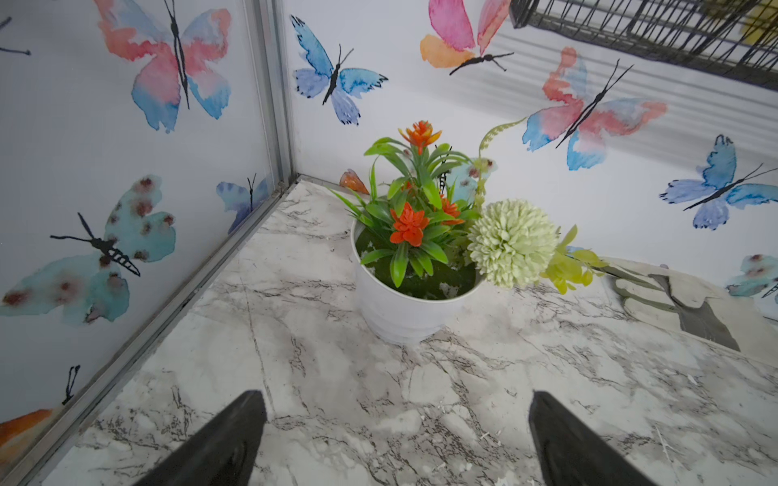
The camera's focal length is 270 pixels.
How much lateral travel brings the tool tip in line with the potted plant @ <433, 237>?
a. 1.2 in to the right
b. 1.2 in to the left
a
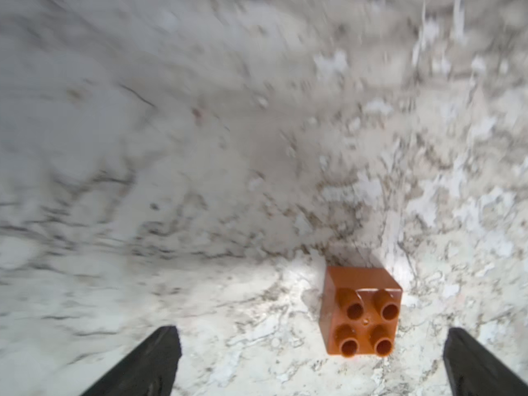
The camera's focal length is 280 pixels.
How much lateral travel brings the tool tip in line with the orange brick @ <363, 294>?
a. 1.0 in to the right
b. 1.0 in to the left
a
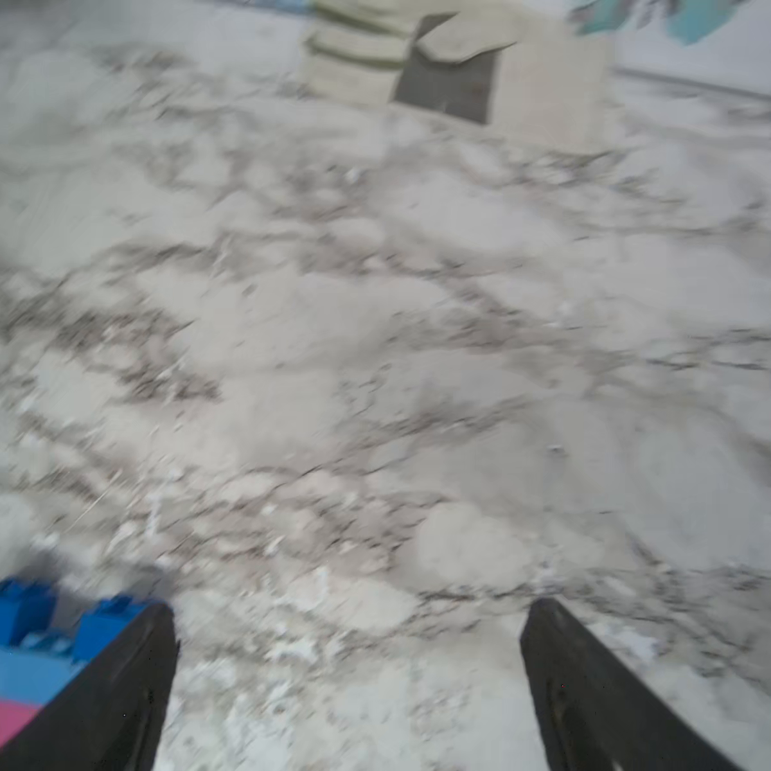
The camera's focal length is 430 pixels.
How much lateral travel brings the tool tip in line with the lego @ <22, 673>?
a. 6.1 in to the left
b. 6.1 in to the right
a
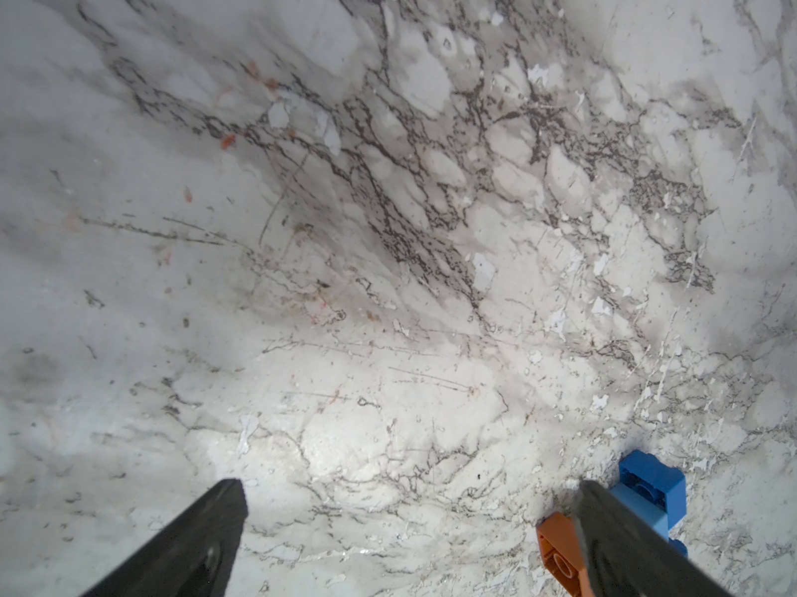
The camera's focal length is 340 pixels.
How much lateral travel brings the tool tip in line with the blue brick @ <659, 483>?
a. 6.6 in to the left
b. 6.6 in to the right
b
